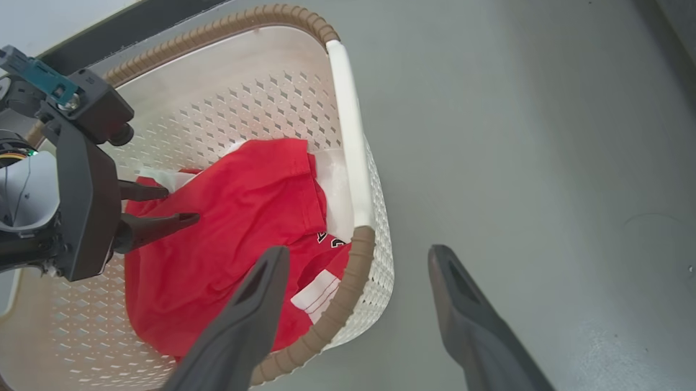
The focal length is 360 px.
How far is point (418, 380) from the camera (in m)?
0.289
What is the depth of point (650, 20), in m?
0.300
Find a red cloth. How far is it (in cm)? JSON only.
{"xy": [257, 198], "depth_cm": 31.1}
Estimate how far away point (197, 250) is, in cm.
31.4
